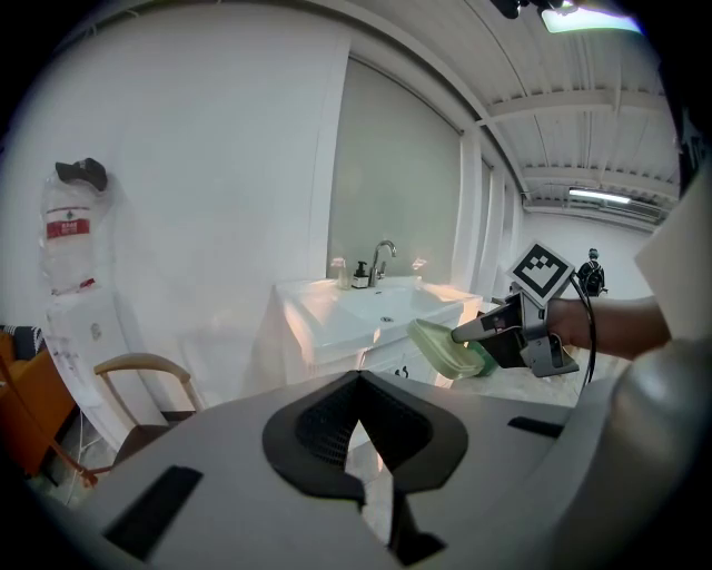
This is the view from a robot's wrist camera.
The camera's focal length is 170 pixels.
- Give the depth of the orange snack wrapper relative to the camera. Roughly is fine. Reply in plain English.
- I can't answer that: there isn't an orange snack wrapper in the photo.
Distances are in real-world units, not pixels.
- Distance of the spot at (464, 144) relative to the spot at (437, 148)? Roughly is fine. Reply in plain English.
- Just about 665 millimeters.
- What is the depth value of the spot at (288, 373)? Roughly is fine. Reply in plain English.
- About 749 millimeters from the camera.
